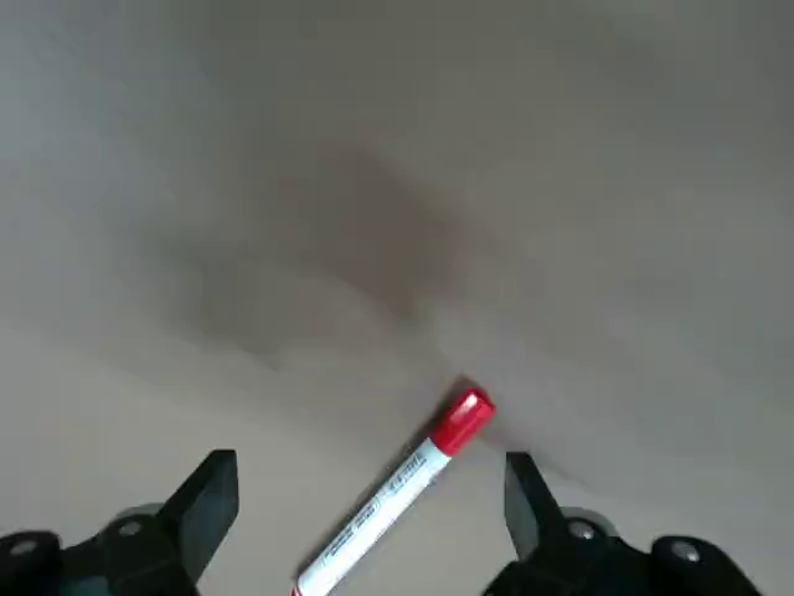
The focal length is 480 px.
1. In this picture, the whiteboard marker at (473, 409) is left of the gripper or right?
right
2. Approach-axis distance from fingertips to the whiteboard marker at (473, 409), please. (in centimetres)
6.3 cm
